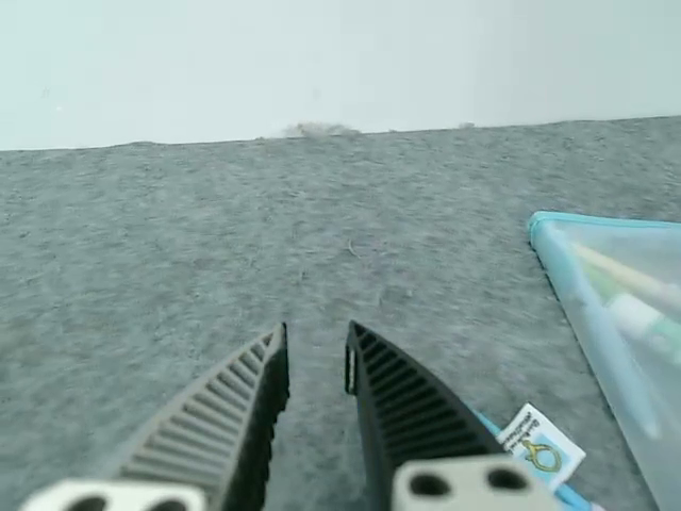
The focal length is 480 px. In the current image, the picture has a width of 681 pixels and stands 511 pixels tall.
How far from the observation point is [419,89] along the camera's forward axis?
0.45 metres

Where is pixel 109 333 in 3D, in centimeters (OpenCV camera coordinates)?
(-11.7, 3.8, 24.6)

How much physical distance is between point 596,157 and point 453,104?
136mm

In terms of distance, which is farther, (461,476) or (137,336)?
(137,336)

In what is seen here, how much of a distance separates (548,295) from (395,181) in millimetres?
156

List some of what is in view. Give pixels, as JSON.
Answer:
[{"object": "small white tag", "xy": [541, 449]}]

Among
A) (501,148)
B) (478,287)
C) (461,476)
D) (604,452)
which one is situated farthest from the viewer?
(501,148)

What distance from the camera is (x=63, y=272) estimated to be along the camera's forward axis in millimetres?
280

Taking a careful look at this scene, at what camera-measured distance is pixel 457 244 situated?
1.001 ft

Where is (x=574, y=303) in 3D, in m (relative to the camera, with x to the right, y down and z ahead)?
(0.126, 0.024, 0.259)

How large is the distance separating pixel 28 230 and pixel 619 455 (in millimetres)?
351

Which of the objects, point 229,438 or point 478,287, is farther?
point 478,287

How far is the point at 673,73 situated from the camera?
0.47m

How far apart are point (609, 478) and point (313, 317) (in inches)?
5.84

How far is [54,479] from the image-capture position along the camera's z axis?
0.19m

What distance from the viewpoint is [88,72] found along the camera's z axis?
0.41 metres

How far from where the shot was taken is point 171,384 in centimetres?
22.3

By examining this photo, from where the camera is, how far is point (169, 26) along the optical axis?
40.2 centimetres
